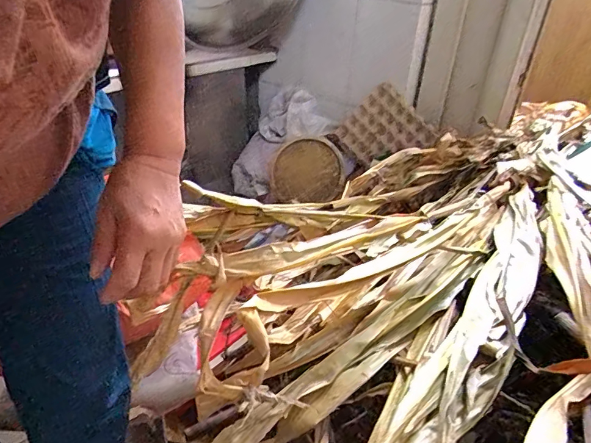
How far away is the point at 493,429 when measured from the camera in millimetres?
544

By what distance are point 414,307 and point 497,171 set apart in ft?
1.692

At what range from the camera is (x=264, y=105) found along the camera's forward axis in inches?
74.86

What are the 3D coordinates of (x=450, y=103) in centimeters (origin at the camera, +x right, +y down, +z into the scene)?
(56.8, -43.3, 157.7)

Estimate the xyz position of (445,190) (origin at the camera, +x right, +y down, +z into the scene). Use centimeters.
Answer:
(44.1, -9.3, 126.6)

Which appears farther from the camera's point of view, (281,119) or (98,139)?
(281,119)

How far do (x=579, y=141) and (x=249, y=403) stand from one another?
130.0 centimetres

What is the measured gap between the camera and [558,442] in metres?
0.345

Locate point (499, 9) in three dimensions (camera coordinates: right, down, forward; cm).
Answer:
(65.6, -68.3, 138.5)

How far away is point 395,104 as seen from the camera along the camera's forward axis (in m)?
1.599

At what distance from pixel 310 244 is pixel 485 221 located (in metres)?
0.450

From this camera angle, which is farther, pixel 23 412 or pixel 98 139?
pixel 23 412

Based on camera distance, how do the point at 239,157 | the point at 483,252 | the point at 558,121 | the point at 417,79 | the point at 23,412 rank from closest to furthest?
the point at 23,412 → the point at 483,252 → the point at 558,121 → the point at 417,79 → the point at 239,157

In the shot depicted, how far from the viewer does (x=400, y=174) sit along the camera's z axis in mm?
1095

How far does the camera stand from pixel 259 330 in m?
0.497

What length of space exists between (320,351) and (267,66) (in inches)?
58.42

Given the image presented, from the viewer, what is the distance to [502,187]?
3.168 ft

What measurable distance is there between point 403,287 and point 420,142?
0.879 metres

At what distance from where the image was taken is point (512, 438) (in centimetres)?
52.8

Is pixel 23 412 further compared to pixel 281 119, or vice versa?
pixel 281 119

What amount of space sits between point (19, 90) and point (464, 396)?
489 mm

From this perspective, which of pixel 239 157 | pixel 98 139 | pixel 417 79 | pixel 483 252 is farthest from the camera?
pixel 239 157

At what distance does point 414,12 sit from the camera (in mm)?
1524
